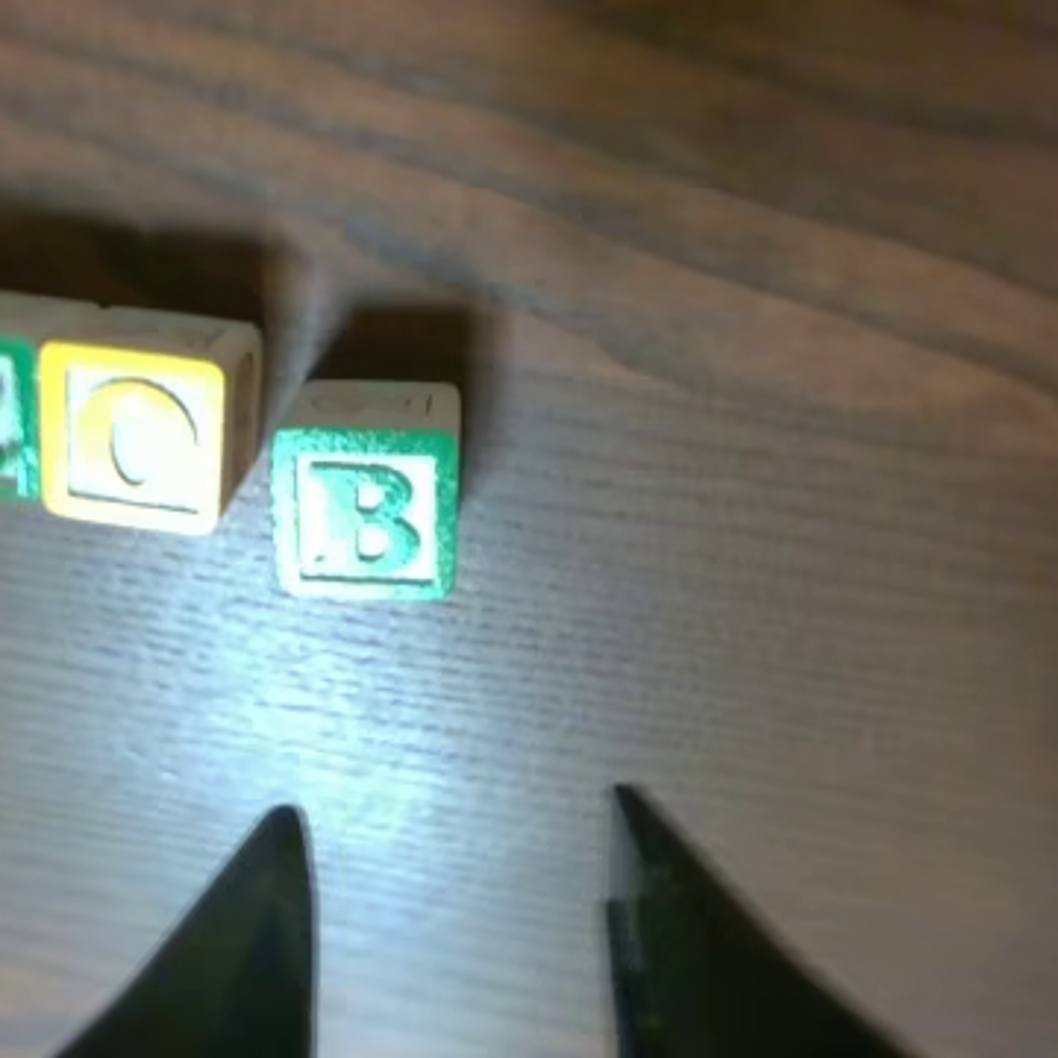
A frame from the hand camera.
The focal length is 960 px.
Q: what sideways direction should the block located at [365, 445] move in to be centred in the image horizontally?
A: Right
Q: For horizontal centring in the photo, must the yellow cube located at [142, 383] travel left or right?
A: Right
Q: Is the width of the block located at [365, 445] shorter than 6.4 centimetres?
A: Yes
